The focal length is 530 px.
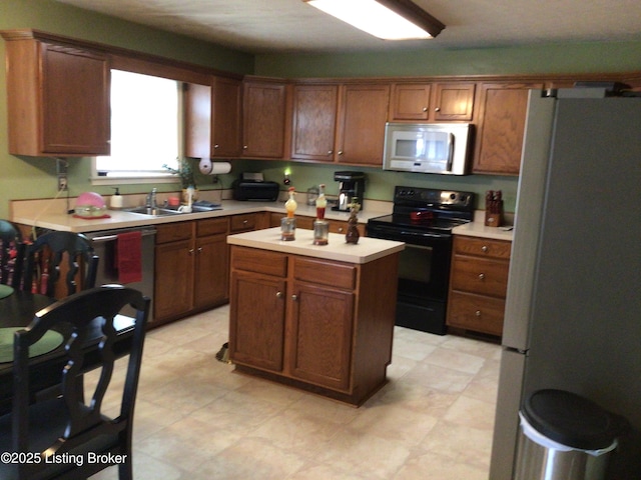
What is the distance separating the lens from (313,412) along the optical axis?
3021 mm

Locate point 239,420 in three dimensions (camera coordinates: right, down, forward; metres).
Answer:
(-0.44, 0.98, 2.89)

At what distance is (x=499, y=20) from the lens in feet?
12.0

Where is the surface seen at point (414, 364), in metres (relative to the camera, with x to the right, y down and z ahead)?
(0.67, 0.89, 3.79)

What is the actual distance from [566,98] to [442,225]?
297 centimetres

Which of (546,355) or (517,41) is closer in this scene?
(546,355)

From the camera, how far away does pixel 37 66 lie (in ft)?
11.3

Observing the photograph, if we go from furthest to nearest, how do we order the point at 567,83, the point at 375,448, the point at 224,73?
1. the point at 224,73
2. the point at 567,83
3. the point at 375,448

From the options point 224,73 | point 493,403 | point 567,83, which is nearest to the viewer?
point 493,403

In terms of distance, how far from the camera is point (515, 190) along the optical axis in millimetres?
4668

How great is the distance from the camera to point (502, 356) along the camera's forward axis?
73.6 inches

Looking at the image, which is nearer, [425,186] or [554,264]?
[554,264]

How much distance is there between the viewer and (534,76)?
421cm

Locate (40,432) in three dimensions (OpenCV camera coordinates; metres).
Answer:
(-0.93, 0.64, 1.77)

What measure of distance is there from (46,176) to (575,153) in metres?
3.59

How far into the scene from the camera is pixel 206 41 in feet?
16.6

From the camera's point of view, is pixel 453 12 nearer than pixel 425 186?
Yes

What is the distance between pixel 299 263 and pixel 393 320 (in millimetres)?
778

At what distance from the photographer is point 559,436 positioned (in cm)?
153

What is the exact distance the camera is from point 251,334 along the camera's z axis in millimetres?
3330

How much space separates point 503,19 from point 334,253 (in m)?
2.06

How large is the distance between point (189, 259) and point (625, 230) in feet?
11.3

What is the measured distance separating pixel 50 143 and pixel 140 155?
1.14m
